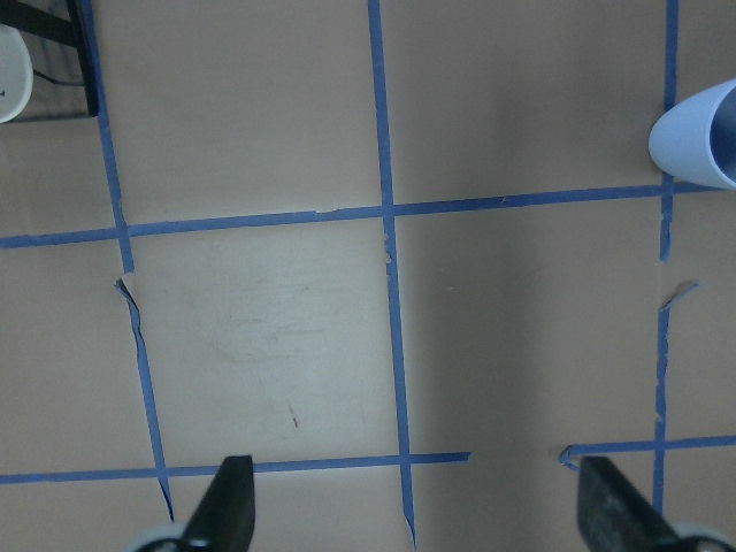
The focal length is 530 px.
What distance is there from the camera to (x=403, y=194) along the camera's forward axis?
466 mm

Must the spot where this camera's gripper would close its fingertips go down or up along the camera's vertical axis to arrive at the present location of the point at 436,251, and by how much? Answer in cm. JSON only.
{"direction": "up", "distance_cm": 8.0}

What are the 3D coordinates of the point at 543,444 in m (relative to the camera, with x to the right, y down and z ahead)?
(0.162, 0.162, 0.507)

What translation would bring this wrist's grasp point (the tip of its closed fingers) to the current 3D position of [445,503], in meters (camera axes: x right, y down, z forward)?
(0.060, 0.166, 0.363)

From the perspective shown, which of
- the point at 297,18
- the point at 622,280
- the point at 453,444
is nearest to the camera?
the point at 297,18

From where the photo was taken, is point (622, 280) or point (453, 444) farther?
point (453, 444)

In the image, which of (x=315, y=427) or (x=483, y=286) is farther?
(x=315, y=427)

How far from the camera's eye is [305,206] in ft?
1.55

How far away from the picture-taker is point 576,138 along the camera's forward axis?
0.45 metres

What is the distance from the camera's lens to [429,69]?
1.457 feet

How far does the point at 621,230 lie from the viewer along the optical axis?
0.46 m

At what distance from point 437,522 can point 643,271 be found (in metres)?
0.31

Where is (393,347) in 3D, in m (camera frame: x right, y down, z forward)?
(0.019, 0.068, 0.495)

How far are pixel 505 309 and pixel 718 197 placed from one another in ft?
0.67

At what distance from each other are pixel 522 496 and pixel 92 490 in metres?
0.43

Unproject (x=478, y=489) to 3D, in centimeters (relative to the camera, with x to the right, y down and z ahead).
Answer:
(10.3, 20.9, 52.0)

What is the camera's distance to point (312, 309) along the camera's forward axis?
0.49 m

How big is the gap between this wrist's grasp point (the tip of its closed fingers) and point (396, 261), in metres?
0.33

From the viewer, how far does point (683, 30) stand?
1.411ft

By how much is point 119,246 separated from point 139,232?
24 millimetres

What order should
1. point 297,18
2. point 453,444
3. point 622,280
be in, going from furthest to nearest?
point 453,444
point 622,280
point 297,18

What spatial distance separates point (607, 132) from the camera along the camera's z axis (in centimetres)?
44.9

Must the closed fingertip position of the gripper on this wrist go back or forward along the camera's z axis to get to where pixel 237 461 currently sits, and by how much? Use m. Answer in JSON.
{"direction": "back", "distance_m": 0.021}

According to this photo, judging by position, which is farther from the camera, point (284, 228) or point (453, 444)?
point (453, 444)

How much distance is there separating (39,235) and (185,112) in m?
0.18

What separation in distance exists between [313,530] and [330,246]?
0.29 metres

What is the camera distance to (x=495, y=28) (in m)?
0.44
